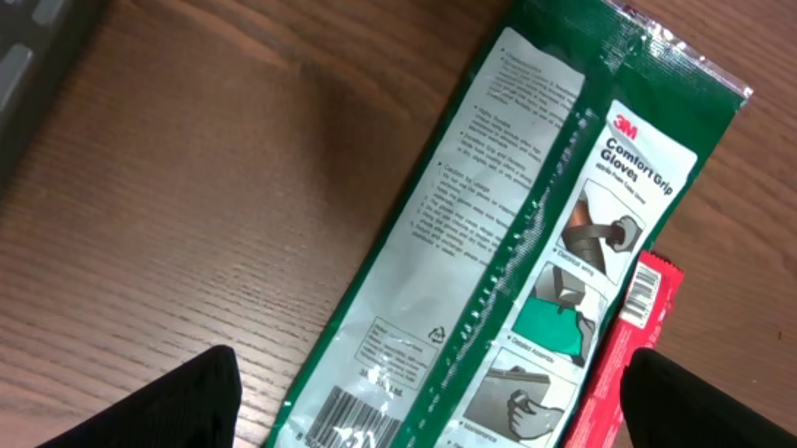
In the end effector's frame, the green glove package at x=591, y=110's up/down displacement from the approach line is 0.3 in up.
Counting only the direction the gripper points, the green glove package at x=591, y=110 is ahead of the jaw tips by 6.7 in.
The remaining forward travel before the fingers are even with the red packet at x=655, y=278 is 5.7 in.
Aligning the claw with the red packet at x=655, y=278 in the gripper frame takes 4.9 in right and 3.1 in down.
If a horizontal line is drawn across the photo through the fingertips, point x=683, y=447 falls below it.
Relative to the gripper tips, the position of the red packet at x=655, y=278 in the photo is higher.
